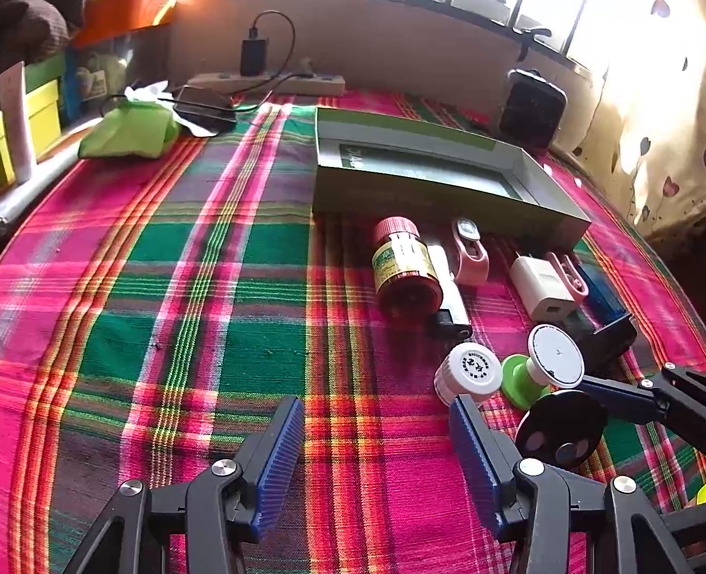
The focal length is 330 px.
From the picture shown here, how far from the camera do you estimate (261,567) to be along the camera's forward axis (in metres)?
0.08

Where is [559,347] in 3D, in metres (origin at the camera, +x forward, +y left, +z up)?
(0.130, -0.095, -0.026)

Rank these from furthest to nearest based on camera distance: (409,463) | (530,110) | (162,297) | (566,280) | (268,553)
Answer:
(530,110), (566,280), (162,297), (409,463), (268,553)

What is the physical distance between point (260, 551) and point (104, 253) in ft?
0.62

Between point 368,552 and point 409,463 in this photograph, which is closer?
point 368,552

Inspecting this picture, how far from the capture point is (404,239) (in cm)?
16.6

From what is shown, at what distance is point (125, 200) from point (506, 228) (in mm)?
300

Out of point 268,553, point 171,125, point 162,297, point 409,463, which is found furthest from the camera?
point 171,125

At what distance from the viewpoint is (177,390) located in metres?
0.12

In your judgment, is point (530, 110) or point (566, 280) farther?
point (530, 110)

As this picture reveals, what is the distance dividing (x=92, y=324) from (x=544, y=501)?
0.650 feet

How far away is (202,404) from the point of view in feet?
0.39

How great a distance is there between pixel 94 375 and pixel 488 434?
164 millimetres

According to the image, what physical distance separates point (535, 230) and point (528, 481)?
23.2cm

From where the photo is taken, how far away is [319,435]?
120 millimetres

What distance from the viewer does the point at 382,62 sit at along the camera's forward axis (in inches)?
21.15

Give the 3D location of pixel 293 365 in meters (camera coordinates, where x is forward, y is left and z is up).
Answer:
(0.140, 0.026, -0.034)

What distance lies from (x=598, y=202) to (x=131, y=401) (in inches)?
23.03

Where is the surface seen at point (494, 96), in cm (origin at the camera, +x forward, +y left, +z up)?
(57.2, -28.7, 41.2)

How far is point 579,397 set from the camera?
0.358ft

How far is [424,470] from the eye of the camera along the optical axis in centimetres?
11.4

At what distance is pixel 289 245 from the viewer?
19.5 centimetres

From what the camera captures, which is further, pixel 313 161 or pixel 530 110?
pixel 530 110
